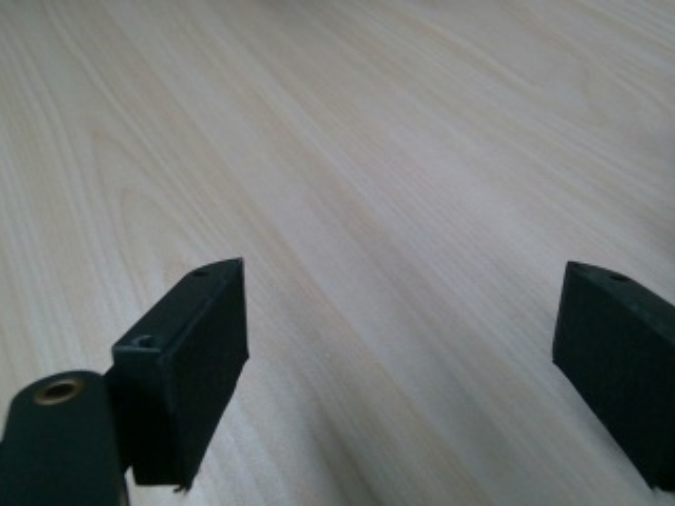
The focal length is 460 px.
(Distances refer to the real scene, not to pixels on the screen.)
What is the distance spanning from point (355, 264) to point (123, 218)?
90mm

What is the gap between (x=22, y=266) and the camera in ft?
0.55

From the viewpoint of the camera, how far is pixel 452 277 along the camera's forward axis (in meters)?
0.14

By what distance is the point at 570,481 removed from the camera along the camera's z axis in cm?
11.2

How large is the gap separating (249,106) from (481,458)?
161 mm

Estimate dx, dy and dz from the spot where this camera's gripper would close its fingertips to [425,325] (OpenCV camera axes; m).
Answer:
(0.013, 0.016, 0.026)

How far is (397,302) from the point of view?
5.63 inches

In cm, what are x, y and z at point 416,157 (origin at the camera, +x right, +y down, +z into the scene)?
(3.0, -3.7, 17.4)

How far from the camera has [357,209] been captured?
0.537ft

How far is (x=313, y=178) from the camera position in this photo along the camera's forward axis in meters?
0.17

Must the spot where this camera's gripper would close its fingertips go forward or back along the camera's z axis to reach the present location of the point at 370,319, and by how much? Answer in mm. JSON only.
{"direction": "forward", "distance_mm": 29}

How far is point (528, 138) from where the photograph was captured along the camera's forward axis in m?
0.17

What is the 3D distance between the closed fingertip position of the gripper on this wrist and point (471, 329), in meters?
0.04

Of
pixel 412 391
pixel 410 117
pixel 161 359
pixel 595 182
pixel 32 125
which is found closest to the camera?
pixel 161 359

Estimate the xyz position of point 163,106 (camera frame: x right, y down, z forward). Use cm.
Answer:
(-7.7, -6.5, 20.5)

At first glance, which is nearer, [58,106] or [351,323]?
[351,323]

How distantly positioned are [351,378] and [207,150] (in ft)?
0.36

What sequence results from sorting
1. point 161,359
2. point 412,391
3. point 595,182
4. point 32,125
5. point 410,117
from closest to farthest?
point 161,359 < point 412,391 < point 595,182 < point 410,117 < point 32,125

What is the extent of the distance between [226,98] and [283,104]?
2.7 centimetres

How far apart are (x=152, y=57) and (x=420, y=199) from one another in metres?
0.15

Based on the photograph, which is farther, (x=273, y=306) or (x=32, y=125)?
(x=32, y=125)

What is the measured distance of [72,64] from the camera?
230 millimetres

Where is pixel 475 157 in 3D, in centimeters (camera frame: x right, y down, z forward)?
(5.2, -3.6, 17.0)

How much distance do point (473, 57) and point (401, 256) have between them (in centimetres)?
10.7

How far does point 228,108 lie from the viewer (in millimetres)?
200

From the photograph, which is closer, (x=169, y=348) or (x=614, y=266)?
(x=169, y=348)

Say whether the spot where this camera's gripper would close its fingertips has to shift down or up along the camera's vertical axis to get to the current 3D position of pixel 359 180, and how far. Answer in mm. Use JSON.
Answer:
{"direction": "up", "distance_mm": 34}
